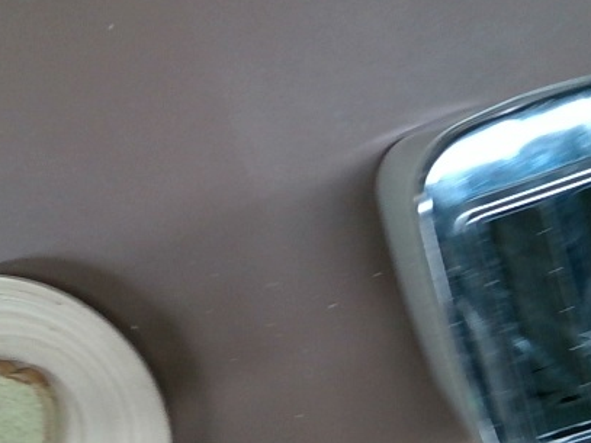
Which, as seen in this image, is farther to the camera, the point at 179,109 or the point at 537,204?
the point at 179,109

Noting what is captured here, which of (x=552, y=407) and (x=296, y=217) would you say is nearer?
(x=552, y=407)

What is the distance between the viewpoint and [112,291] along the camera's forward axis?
0.503 metres

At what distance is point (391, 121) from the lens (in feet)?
1.585

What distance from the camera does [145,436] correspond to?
48.5 centimetres

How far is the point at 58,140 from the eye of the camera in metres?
0.487

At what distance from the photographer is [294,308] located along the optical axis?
501 millimetres

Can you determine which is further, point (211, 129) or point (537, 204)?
point (211, 129)

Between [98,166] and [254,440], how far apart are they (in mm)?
289

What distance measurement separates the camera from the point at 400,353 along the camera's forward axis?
1.654ft

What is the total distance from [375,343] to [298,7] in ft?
0.968

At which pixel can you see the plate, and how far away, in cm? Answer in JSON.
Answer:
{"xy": [122, 403], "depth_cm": 48.7}

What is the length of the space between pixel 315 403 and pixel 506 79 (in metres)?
0.327

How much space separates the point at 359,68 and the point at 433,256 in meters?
0.218

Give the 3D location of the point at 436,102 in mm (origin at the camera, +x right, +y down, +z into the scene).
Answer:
(117, -99, 481)

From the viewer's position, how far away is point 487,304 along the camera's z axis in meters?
0.321

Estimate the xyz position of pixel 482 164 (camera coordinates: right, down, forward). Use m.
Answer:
(0.100, -0.030, 0.308)

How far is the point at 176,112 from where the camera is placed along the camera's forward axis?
1.586 ft
